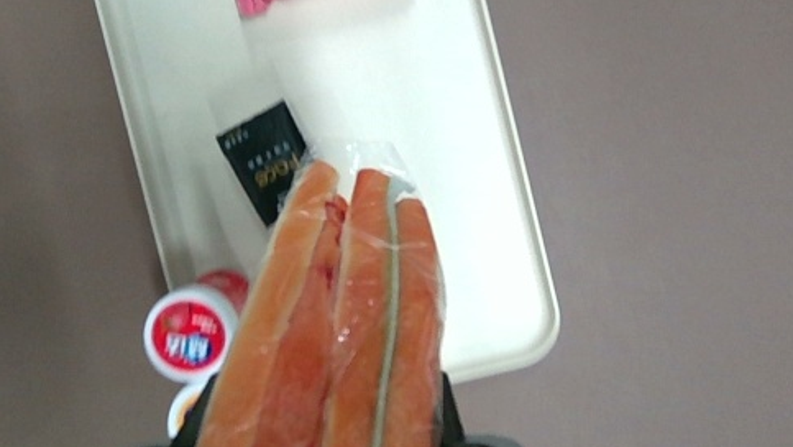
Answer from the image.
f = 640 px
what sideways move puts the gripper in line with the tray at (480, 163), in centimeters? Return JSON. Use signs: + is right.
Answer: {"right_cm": 8.4}
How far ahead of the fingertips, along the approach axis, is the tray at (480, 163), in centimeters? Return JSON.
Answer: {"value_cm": 30.3}
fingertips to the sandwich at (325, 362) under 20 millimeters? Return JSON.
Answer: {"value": false}
